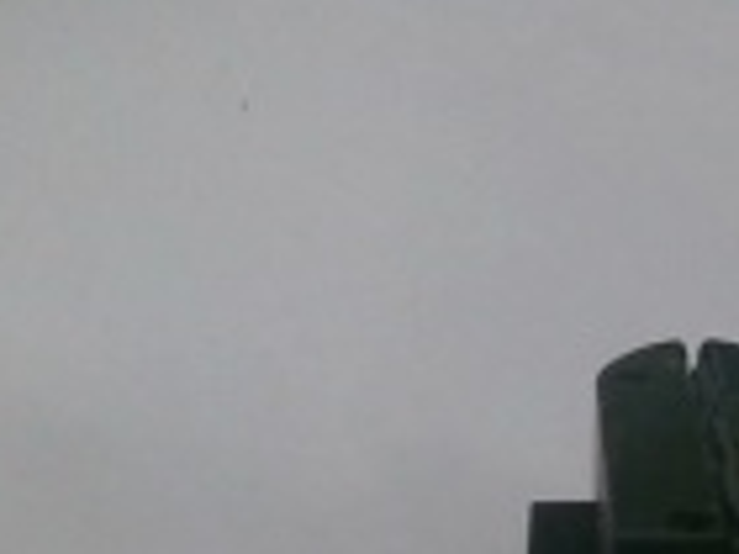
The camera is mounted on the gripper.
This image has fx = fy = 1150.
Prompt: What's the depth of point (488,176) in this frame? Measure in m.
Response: 0.232 metres

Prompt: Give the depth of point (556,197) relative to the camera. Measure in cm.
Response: 22.9 centimetres

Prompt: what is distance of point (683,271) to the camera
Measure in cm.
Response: 21.5 centimetres

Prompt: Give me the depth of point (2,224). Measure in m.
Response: 0.217 metres

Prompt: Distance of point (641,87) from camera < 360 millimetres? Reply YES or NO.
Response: YES

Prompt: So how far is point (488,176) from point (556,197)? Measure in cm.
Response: 1.4 centimetres

